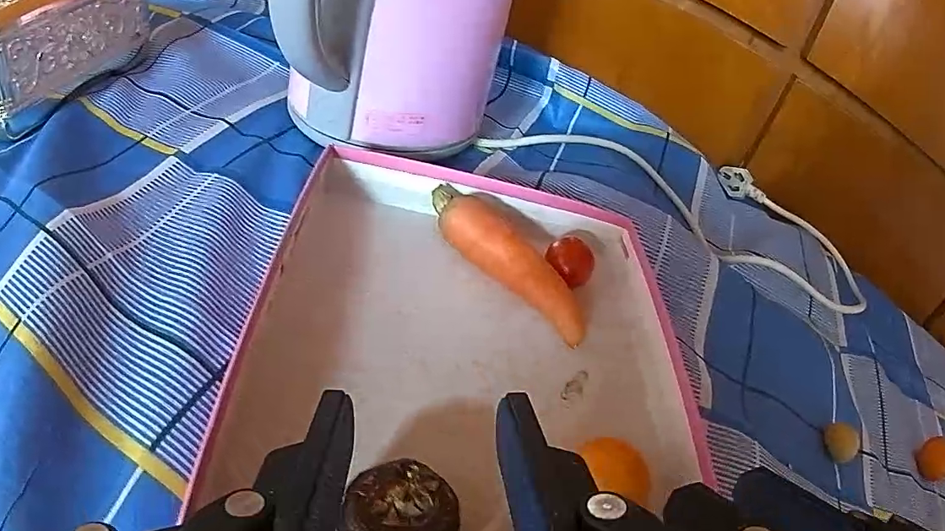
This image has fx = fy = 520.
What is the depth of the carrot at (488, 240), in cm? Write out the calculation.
Physical size: about 10.5 cm
Endpoints: (432, 193), (584, 320)
Size in pixels = sqrt((584 - 432)^2 + (320 - 193)^2) = 198 px
Distance from the camera = focal length * physical size / size in pixels = 520 * 10.5 / 198 = 27.6 cm
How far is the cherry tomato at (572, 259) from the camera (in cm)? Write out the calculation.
Physical size: about 2.8 cm
Endpoints: (555, 239), (588, 278)
Size in pixels = sqrt((588 - 555)^2 + (278 - 239)^2) = 51 px
Distance from the camera = focal length * physical size / size in pixels = 520 * 2.8 / 51 = 28.5 cm
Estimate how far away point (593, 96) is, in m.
0.450
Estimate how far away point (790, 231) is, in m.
0.408
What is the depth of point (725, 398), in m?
0.258
